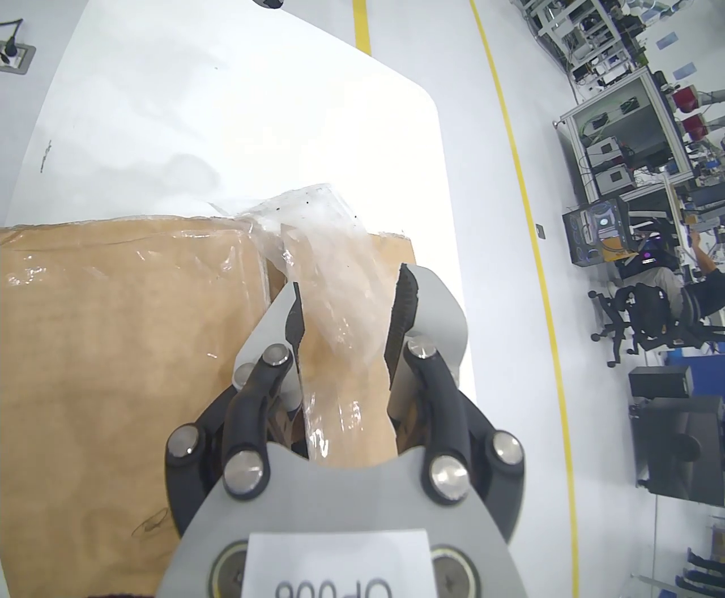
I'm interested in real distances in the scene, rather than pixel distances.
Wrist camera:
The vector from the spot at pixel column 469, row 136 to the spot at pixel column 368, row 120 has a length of 1.67 m.
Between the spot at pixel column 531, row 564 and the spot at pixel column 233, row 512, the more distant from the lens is the spot at pixel column 531, row 564.
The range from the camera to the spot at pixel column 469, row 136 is 1.75 m.
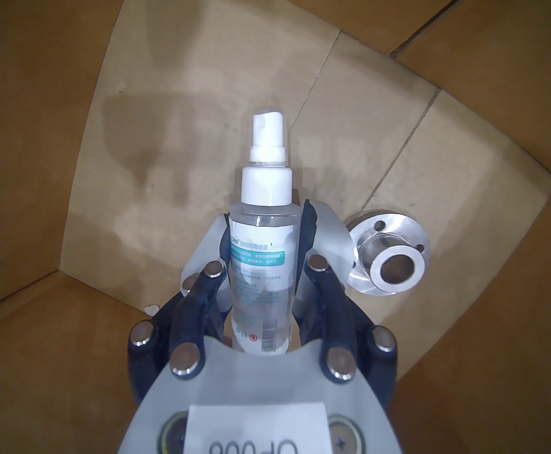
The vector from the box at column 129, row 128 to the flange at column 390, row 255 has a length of 0.17 m.
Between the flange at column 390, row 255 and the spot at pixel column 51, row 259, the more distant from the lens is the spot at pixel column 51, row 259.
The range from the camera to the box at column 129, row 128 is 0.12 m.
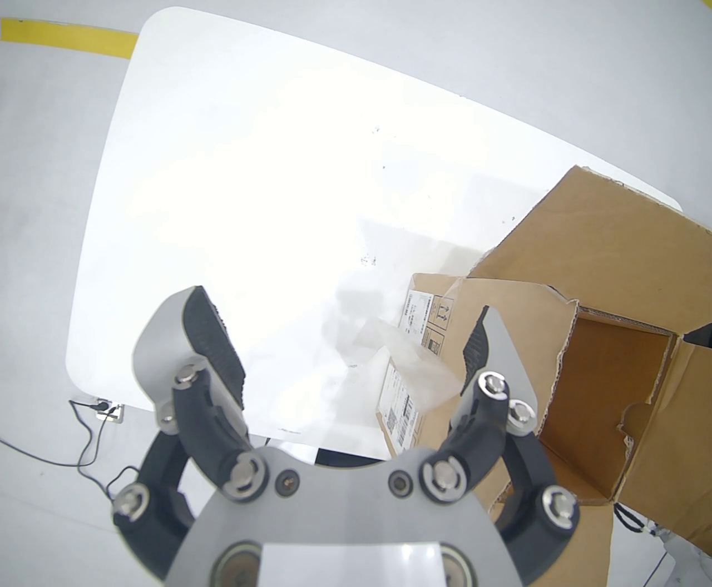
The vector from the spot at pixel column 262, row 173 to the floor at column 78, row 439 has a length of 1.33 m.
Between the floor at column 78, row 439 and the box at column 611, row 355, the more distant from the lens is the floor.
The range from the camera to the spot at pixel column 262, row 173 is 0.38 m.
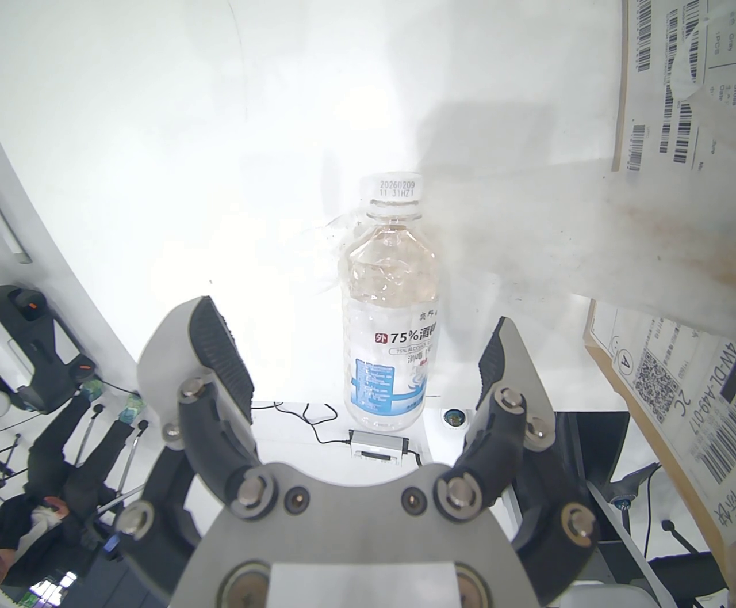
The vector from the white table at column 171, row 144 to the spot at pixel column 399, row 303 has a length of 0.20 m.
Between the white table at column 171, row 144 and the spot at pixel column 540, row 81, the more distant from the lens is the white table at column 171, row 144.
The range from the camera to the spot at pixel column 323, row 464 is 1.48 m.
